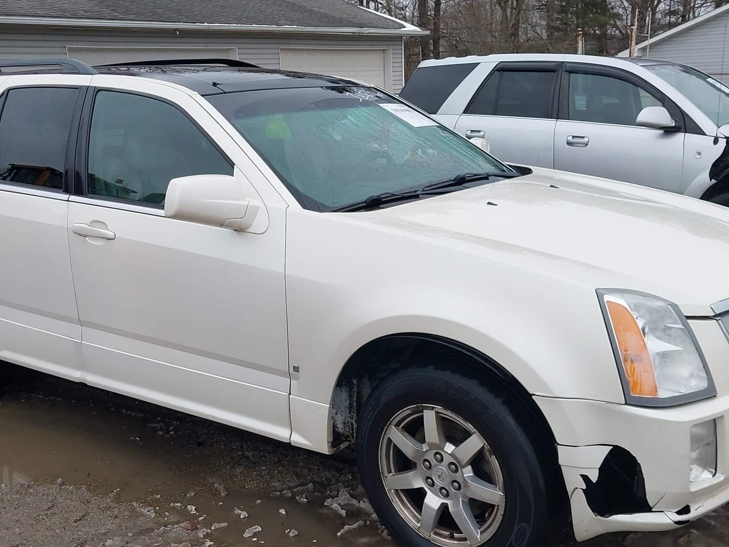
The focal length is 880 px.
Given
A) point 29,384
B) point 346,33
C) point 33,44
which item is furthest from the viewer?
point 346,33

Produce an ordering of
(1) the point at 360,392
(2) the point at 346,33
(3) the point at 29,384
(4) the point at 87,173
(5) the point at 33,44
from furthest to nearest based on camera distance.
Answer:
(2) the point at 346,33 → (5) the point at 33,44 → (3) the point at 29,384 → (4) the point at 87,173 → (1) the point at 360,392

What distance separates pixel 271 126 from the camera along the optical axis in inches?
154

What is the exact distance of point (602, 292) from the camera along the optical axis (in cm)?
286

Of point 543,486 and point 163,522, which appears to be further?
point 163,522

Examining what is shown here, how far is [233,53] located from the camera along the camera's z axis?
1917 centimetres

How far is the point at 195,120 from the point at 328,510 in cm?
181

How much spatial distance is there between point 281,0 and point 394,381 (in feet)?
68.0

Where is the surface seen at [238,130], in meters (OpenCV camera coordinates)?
(-0.54, -0.61, 3.79)

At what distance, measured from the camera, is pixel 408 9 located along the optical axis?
36.8 metres

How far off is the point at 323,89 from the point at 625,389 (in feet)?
7.70

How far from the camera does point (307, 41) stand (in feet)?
68.2

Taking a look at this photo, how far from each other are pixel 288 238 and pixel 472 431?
3.42ft

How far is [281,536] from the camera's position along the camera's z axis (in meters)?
3.59

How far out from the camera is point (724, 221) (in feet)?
12.6

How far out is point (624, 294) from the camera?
113 inches

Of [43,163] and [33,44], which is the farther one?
[33,44]

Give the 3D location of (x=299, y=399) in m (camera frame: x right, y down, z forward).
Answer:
(-0.26, 0.51, 3.48)

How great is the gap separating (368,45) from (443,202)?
1941cm

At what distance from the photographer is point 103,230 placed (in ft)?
13.2

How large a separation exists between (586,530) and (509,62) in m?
6.21

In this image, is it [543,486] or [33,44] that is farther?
[33,44]

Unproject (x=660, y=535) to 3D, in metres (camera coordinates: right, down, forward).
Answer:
(1.20, 1.06, 3.54)
